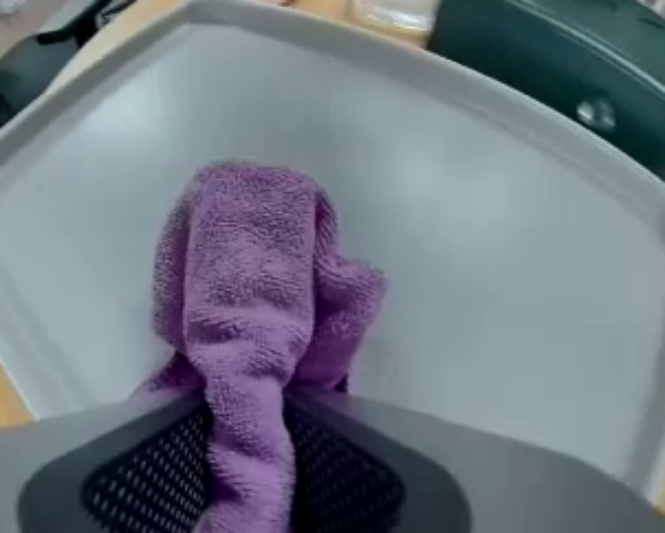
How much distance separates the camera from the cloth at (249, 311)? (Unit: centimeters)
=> Roughly 9.6 centimeters.
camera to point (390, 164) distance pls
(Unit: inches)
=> Looks like 6.6 inches.
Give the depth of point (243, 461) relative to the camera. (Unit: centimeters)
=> 8.7 centimeters.
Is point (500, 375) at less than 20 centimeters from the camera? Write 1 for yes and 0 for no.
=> 1
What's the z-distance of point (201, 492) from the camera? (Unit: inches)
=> I'd say 3.4 inches.
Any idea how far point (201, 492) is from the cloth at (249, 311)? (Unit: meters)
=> 0.059 meters
